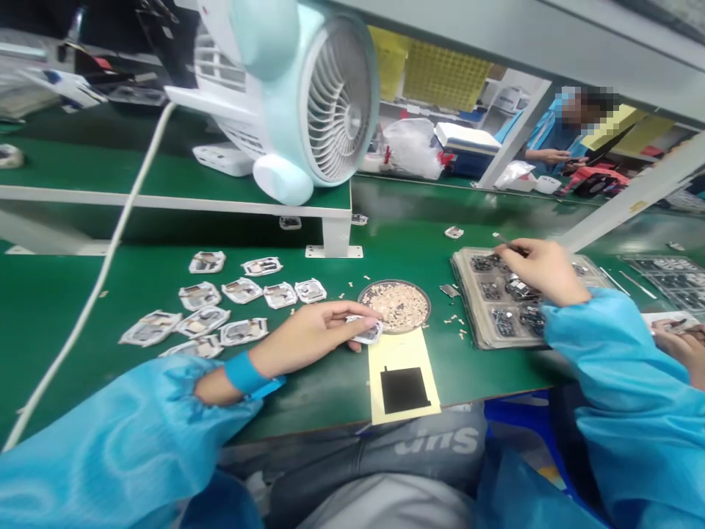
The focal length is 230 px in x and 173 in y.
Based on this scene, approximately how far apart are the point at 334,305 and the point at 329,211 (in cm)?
16.8

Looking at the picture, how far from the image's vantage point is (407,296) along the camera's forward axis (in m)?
0.374

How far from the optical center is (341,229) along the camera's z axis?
368 mm

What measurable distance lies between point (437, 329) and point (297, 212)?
30.5 cm

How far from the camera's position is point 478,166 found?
28.50 inches

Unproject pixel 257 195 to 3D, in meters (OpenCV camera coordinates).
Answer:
(-0.123, -0.123, 0.350)

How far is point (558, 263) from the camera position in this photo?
241mm

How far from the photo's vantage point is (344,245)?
1.316ft

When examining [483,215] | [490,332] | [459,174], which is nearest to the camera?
[490,332]

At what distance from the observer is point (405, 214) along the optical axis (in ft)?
2.832

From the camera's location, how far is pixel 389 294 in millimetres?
375

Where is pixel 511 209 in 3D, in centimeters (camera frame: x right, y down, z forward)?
(68.9, -32.3, 86.6)

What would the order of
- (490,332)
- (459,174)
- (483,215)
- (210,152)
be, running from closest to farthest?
(490,332), (210,152), (459,174), (483,215)

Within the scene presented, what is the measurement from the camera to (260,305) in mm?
374

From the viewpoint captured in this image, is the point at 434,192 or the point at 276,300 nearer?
the point at 276,300

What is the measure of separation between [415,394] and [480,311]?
0.170m

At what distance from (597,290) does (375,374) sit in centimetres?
32.4

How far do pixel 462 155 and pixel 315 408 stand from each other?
0.926 m

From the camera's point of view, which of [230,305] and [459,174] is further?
[459,174]

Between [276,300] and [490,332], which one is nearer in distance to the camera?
[490,332]

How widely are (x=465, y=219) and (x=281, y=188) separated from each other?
88.1 cm

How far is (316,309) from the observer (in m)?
0.276

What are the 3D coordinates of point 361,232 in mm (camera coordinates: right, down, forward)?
(40, -166, 923)
